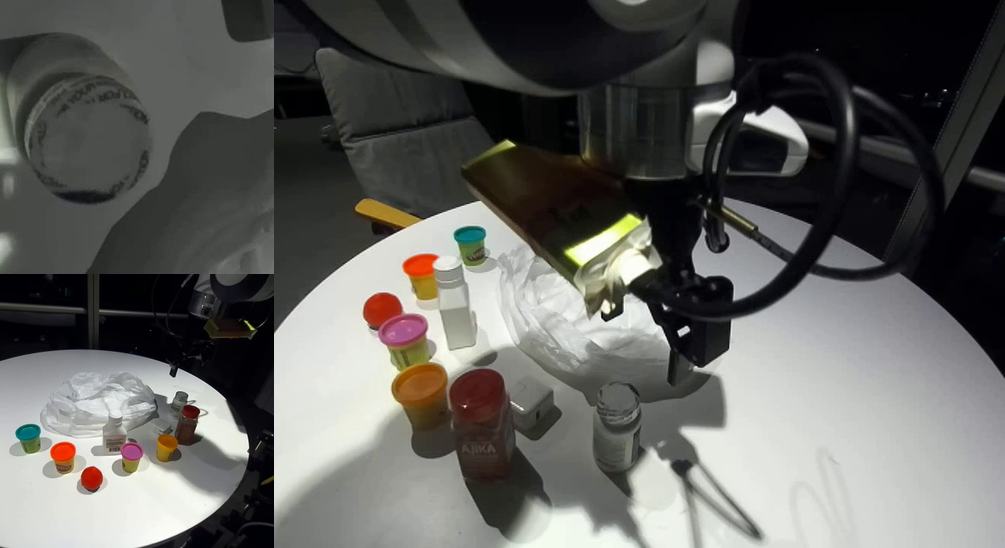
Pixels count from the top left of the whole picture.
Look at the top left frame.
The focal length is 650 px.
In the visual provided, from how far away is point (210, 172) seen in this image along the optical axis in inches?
12.39

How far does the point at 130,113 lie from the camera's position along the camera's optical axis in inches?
8.16

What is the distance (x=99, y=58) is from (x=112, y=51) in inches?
1.66

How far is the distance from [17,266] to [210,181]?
99mm

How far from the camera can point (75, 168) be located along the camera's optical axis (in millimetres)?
208

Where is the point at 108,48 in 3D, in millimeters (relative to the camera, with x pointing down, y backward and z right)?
(-37, -286, -13)

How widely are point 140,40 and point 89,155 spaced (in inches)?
3.71

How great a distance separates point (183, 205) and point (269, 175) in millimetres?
39

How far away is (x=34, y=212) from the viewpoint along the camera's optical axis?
0.302 meters

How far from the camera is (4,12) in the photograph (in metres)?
0.271

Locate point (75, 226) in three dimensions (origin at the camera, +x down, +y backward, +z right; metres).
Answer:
(0.042, -0.309, -0.029)

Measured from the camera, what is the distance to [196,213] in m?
0.317

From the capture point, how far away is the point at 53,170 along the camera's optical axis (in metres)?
0.207

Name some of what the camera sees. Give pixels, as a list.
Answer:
- glass jar (84, 133)

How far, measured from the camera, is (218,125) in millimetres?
308
